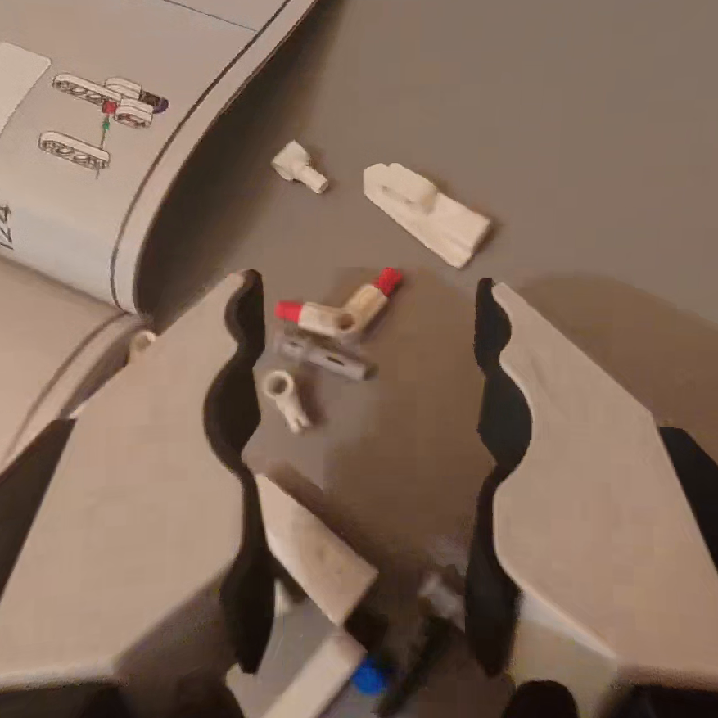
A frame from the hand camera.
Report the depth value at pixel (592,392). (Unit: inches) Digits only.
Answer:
4
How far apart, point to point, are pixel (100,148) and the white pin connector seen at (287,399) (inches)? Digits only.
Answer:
3
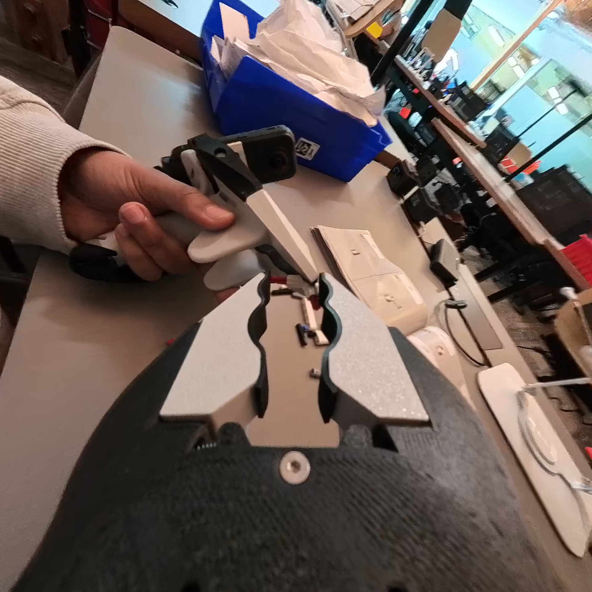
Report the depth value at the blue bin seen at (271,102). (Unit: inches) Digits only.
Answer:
13
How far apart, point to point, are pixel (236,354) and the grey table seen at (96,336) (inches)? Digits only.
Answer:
6
